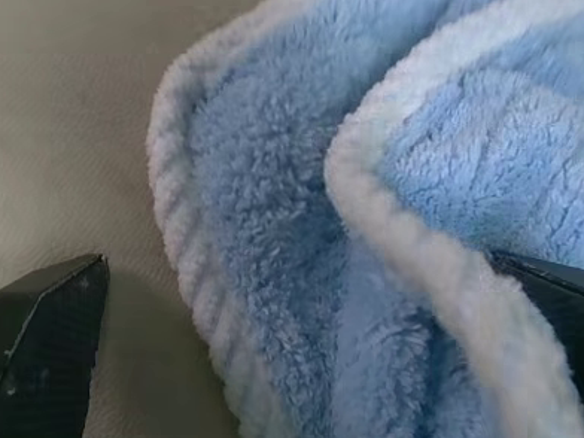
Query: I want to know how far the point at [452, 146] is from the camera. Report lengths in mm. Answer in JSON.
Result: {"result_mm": 91}
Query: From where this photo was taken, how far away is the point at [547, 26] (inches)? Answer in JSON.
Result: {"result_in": 4.1}
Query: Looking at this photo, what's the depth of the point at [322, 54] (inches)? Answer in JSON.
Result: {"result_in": 3.9}
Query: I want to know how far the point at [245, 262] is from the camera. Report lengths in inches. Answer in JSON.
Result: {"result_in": 3.5}
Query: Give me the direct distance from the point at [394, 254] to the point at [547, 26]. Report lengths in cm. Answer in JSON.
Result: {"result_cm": 5.4}
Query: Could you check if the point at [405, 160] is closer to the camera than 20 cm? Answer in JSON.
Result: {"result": true}
